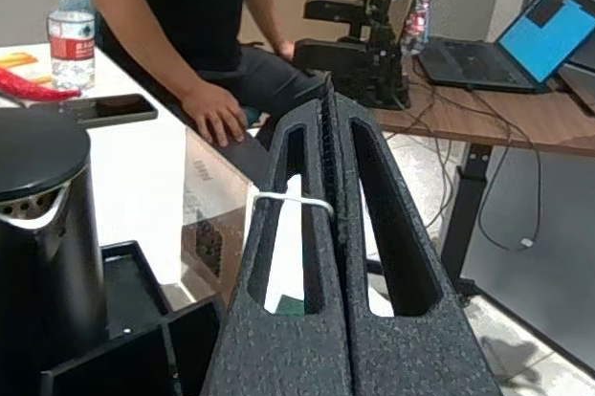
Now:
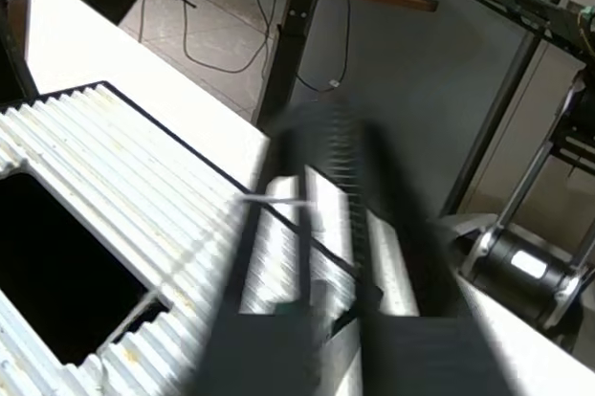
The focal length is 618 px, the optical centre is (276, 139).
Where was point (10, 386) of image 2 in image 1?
out of view
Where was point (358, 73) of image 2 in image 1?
[546, 206]
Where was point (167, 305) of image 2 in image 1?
out of view
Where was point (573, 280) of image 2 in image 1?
out of view
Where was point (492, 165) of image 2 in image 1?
out of view
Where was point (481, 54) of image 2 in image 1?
out of view
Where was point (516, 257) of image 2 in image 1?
out of view
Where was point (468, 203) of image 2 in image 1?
out of view
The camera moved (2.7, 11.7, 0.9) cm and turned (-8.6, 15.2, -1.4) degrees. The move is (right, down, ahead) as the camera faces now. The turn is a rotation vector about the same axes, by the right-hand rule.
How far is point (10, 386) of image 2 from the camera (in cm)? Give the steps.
Same point in image 1: out of view, so can't triangulate
Depth by eye ≈ 12.4 cm
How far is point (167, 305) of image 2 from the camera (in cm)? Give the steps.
Same point in image 1: out of view, so can't triangulate
Depth by eye ≈ 15.4 cm
